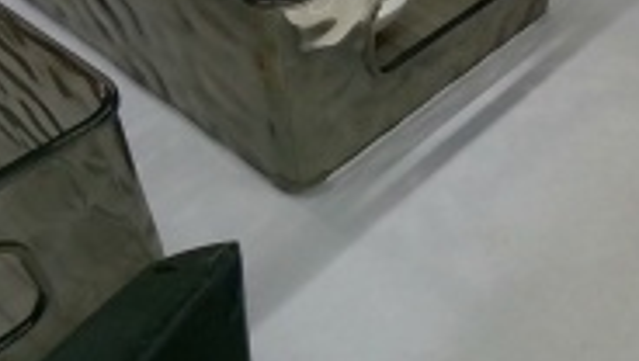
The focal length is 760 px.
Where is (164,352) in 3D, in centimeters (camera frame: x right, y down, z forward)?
(-1.5, 1.7, 7.8)

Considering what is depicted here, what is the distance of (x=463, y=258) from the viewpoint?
0.775 feet

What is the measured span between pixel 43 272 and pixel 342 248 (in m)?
0.089

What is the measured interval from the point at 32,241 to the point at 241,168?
96 mm

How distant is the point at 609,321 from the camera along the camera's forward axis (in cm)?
21.6

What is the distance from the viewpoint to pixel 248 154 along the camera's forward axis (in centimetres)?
26.2

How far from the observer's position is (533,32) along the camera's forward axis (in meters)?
0.310

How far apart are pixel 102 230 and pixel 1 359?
37 millimetres

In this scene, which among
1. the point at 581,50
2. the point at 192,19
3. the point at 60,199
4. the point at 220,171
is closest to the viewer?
the point at 60,199

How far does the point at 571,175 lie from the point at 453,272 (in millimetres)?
61

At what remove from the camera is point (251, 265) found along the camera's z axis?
24.0cm

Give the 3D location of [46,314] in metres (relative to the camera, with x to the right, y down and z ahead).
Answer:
(-0.064, 0.033, 0.196)

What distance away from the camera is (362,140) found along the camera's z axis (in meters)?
0.263

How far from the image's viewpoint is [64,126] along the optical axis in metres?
0.220

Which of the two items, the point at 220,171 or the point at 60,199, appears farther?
the point at 220,171

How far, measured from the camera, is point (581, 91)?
28.5 cm

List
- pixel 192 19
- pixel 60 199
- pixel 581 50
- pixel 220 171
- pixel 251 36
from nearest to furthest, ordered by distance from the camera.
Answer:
pixel 60 199 < pixel 251 36 < pixel 192 19 < pixel 220 171 < pixel 581 50

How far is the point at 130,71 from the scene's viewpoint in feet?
0.973

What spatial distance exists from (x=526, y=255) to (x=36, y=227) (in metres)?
0.139

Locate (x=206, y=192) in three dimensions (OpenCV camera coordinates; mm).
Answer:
(-36, 4, 262)

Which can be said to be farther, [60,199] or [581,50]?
[581,50]

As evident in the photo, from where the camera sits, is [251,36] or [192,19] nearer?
[251,36]

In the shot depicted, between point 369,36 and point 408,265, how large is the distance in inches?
2.80
